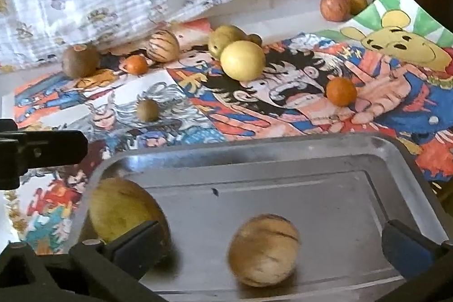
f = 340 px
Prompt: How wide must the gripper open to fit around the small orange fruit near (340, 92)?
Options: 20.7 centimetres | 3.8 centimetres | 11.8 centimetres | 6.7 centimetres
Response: 3.8 centimetres

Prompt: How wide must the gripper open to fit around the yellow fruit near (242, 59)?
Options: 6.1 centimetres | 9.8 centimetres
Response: 6.1 centimetres

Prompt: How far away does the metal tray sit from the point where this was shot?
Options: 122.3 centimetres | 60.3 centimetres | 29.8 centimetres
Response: 29.8 centimetres

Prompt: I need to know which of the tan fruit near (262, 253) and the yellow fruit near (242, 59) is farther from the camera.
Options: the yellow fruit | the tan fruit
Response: the yellow fruit

